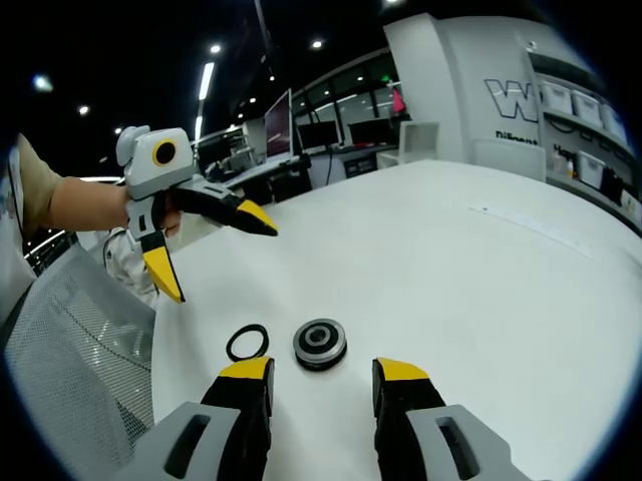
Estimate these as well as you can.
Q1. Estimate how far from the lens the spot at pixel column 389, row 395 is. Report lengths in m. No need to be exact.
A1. I'd say 0.07 m.

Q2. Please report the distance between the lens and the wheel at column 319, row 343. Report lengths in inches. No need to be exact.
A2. Around 6 in.

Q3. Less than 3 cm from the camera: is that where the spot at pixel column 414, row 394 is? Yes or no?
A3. no

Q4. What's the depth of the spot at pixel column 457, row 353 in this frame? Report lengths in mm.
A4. It's roughly 130 mm from the lens.

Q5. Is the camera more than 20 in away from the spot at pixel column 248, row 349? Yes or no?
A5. no

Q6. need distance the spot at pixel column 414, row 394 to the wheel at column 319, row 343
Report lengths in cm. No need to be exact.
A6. I'd say 9 cm.

